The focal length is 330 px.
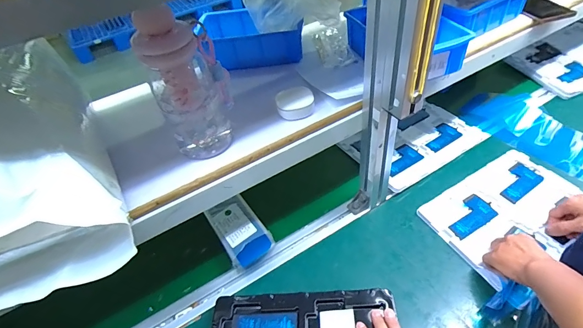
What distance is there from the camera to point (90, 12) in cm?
32.5

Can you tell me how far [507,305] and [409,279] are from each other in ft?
0.48

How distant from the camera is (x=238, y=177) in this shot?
18.33 inches

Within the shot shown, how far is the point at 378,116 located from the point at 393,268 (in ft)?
0.86

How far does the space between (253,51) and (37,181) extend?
0.40 meters

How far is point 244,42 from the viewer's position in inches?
23.01

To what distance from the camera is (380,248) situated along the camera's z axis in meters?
0.58

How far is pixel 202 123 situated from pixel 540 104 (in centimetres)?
84.1

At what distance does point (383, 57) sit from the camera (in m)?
0.41

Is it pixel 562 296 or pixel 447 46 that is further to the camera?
pixel 447 46

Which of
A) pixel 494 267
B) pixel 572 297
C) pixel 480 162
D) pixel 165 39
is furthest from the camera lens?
pixel 480 162

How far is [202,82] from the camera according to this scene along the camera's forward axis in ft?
1.39

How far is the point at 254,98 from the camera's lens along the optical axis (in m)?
0.54

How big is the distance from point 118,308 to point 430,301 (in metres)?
0.51

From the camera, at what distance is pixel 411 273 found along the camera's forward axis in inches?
21.33

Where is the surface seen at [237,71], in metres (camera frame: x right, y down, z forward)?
(-0.095, -0.166, 0.597)

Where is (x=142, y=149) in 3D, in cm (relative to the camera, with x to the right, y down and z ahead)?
(-21.1, -2.1, 48.3)

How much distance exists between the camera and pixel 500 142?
723 mm

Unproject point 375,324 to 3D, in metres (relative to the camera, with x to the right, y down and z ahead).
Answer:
(0.120, 0.229, 0.465)

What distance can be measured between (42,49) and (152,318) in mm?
454

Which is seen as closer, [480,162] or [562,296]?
[562,296]

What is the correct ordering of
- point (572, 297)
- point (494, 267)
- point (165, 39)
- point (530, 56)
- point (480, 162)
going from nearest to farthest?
point (572, 297), point (165, 39), point (494, 267), point (480, 162), point (530, 56)

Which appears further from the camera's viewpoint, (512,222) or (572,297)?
(512,222)
